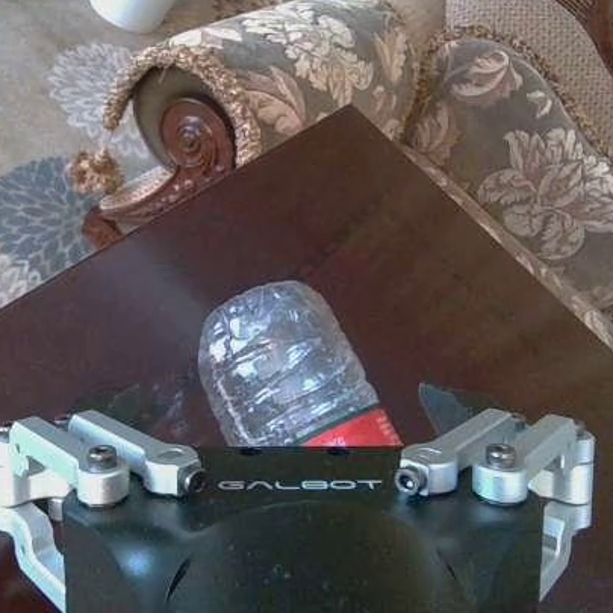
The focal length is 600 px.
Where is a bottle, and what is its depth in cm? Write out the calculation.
Position in the image: (283, 377)
Edge pixels: (220, 421), (353, 352)
Span in the image = √((353 - 220)² + (421 - 352)²) = 150 px
True span ≈ 6.0 cm
Depth = focal length · true span / span in the image = 600 · 6.0 / 150 = 24.0 cm
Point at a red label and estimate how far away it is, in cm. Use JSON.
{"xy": [367, 430], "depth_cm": 22.1}
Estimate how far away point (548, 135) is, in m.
1.235
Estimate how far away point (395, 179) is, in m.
0.446
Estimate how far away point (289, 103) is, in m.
0.869
